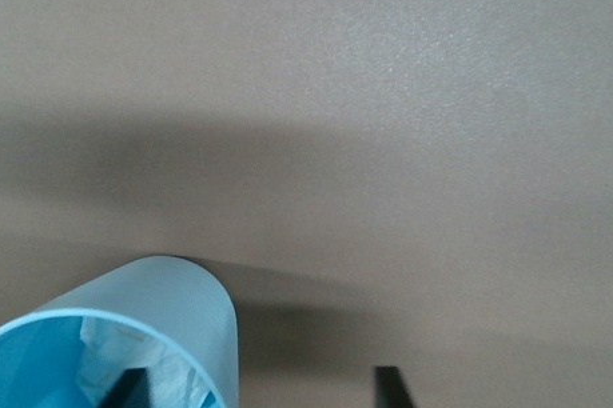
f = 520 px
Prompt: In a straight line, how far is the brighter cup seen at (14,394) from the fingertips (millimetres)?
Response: 76 mm.

